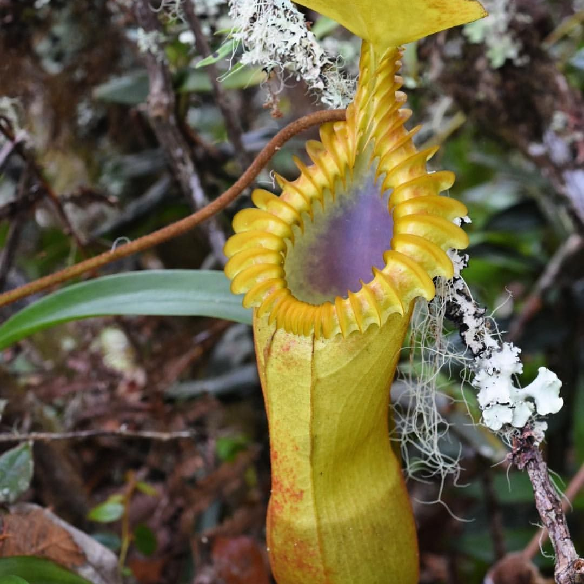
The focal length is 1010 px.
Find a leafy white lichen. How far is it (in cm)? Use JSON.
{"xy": [510, 395], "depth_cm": 26.1}
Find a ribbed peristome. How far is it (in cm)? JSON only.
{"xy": [320, 187], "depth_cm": 29.0}
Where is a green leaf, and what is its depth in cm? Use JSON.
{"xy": [124, 88], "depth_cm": 44.9}
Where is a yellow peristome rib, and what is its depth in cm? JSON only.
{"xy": [431, 207], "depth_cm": 26.1}
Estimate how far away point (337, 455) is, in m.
0.275
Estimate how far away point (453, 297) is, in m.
0.275
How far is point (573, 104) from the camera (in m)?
0.435
